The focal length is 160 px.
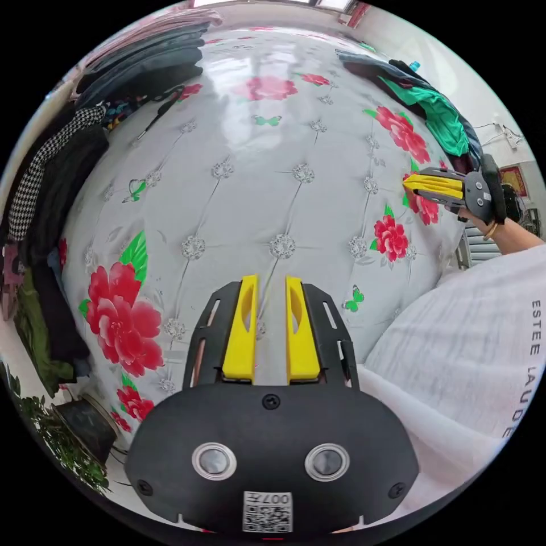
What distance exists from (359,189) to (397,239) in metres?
0.103

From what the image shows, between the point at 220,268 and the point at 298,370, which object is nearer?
the point at 298,370

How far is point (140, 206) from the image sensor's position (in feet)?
0.617

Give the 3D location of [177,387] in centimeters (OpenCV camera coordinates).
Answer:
(-15.7, 17.8, 19.4)

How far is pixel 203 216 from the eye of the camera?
19.6 cm

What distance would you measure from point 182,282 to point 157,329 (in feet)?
0.284

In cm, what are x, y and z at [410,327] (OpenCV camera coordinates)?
(23.1, 8.4, 20.4)

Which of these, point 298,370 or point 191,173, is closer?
point 298,370

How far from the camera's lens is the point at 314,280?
0.207 meters

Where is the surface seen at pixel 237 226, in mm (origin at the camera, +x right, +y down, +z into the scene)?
(-48, -67, 199)

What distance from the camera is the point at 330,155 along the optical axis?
206 mm

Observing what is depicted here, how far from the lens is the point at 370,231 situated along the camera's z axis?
0.209 meters

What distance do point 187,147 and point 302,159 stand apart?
19.2 centimetres

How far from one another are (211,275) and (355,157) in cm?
30.0

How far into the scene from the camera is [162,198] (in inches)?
7.52

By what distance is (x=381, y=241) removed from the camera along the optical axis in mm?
211

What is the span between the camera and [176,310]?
194mm

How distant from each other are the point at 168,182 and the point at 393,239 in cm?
36.9

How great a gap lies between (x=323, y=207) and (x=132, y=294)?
313mm

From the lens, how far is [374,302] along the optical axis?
21.0 centimetres

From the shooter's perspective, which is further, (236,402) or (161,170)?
(161,170)
